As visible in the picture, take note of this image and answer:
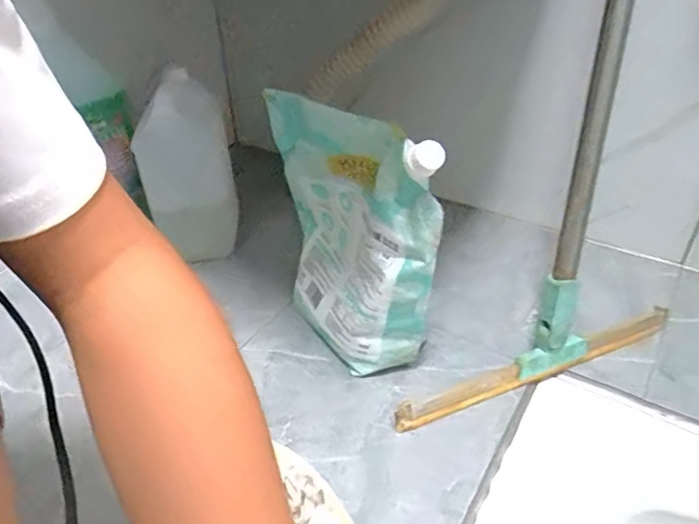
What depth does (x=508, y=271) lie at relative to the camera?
2.483ft

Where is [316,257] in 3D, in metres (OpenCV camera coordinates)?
(-0.040, -0.005, 0.651)

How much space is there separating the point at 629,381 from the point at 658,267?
0.758 feet

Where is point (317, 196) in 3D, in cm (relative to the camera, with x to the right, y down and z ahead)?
(-3.6, -7.3, 60.4)

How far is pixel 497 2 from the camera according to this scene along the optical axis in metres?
0.698

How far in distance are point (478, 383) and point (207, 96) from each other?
0.514m

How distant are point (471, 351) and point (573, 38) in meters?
0.352

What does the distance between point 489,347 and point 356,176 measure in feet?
0.853

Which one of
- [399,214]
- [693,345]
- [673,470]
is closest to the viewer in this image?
[399,214]

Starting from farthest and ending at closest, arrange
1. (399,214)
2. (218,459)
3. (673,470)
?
(673,470) → (399,214) → (218,459)

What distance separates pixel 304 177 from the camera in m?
0.599

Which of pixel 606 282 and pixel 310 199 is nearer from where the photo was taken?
pixel 310 199

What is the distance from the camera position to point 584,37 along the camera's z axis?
56.5 centimetres

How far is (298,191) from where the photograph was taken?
0.629 m

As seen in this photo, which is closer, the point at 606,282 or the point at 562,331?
the point at 562,331

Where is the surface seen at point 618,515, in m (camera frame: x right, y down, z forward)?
(0.290, 0.273, 0.594)

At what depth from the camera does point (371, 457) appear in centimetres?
51.4

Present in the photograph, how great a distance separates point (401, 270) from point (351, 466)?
0.623ft

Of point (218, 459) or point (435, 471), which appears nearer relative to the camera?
point (218, 459)

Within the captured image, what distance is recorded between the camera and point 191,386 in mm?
212

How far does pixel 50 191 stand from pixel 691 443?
0.591m

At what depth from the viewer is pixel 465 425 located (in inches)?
21.22

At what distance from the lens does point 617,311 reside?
2.298ft
